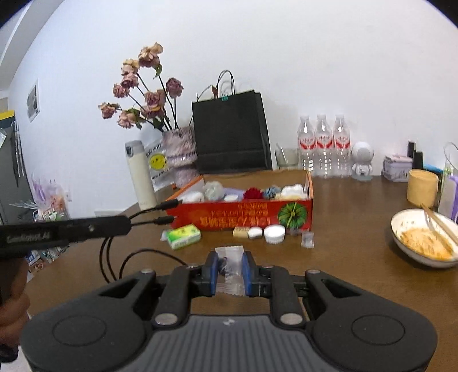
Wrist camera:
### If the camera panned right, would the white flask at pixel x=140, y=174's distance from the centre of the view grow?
yes

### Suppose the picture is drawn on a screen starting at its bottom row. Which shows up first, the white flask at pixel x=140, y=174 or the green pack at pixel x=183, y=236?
the green pack

